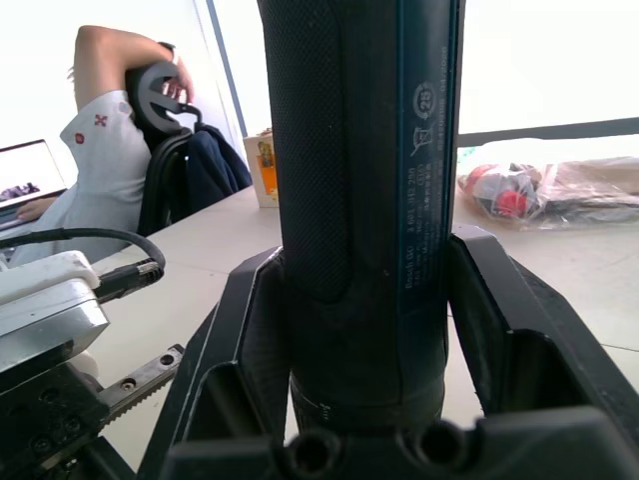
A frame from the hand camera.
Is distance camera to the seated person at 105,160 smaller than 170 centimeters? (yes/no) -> Yes
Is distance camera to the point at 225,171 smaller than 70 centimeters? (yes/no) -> No
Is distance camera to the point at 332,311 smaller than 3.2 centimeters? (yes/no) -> No
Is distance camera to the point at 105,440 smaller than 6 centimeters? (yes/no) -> No
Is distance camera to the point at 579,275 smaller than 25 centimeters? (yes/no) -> No
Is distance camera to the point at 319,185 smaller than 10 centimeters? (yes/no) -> Yes
